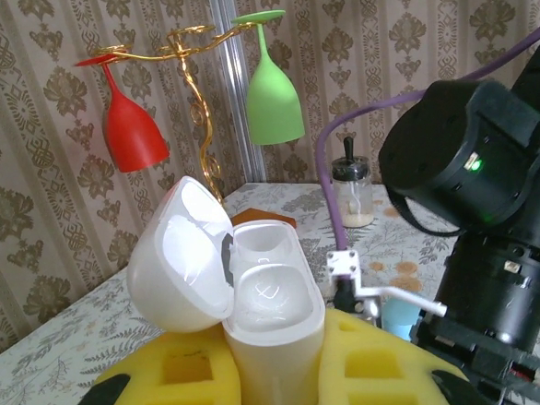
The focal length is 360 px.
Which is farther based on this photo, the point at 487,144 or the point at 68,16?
the point at 68,16

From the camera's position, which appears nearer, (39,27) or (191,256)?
(191,256)

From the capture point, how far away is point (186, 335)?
0.074 meters

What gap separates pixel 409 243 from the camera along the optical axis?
53.4cm

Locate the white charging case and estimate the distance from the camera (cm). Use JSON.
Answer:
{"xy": [271, 324], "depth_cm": 6.9}

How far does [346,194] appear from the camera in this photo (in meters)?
0.591

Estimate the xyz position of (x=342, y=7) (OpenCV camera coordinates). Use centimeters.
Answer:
(14.7, -39.4, 71.8)

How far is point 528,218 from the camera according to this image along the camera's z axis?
199 millimetres

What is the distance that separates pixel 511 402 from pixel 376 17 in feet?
2.293

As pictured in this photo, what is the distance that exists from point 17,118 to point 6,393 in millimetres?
338

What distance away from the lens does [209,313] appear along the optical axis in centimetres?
6.5

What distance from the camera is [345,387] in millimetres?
58

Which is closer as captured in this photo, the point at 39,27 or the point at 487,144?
the point at 487,144

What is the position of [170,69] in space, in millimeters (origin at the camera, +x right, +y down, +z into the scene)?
(-200, -266, 717)

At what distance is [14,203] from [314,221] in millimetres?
462

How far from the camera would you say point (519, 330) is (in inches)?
7.54

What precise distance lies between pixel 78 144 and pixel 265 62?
1.040 feet

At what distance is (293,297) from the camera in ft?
0.237
